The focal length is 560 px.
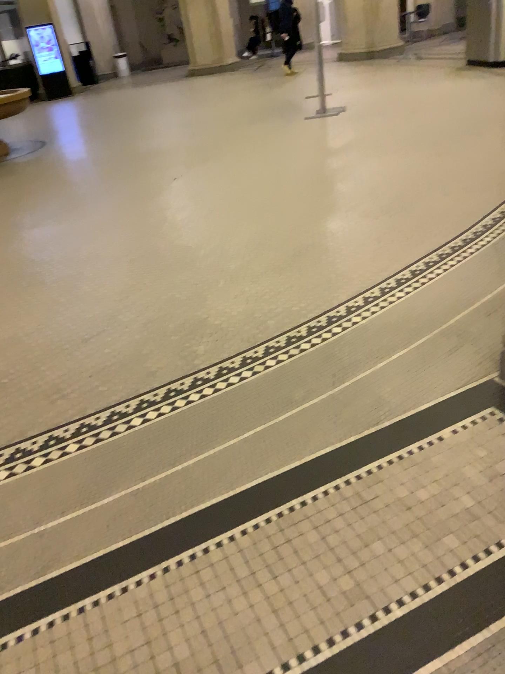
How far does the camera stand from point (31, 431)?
7.24ft

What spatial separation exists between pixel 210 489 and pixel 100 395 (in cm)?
80

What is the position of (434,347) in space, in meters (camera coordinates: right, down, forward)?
(0.75, 0.07, 2.30)

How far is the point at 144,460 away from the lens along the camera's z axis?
1.97m

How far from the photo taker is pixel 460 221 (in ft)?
11.4

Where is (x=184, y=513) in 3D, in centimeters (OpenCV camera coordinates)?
(-21, 56, 172)

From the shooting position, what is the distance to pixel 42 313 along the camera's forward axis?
3.19 m

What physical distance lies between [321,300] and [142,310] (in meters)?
0.96

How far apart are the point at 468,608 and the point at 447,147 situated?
4445mm

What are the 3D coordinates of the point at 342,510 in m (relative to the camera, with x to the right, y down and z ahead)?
(0.27, 0.53, 1.64)

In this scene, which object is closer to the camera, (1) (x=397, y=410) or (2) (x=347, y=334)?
(1) (x=397, y=410)

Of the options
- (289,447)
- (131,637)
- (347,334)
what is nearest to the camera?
(131,637)

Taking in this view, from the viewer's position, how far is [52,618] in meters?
1.46

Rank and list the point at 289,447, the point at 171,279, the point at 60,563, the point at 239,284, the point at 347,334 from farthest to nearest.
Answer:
1. the point at 171,279
2. the point at 239,284
3. the point at 347,334
4. the point at 289,447
5. the point at 60,563

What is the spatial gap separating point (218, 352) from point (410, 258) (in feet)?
4.24

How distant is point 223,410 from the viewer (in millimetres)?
2158

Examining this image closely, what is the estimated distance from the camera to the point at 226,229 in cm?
396

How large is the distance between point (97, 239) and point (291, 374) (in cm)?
246

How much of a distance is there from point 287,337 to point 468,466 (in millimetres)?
1053

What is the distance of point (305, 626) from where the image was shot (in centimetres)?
135

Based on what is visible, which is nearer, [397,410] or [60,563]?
[60,563]

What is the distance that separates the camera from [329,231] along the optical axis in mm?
3633

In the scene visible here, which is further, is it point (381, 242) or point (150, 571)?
point (381, 242)
